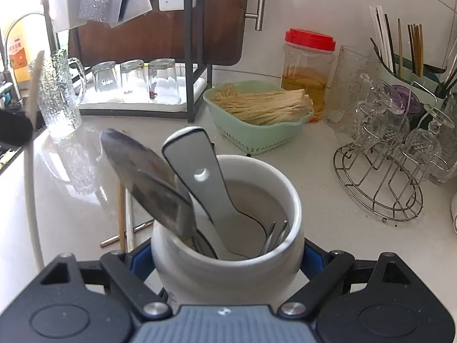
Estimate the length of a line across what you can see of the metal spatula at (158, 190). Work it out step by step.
Actual size ≈ 1.7 cm
Opposite edges: (142, 206), (175, 176)
Apparent size = √((175 - 142)² + (206 - 176)²) = 45 px
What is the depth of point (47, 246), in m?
0.211
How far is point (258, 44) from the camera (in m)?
0.424
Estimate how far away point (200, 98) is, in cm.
43.9
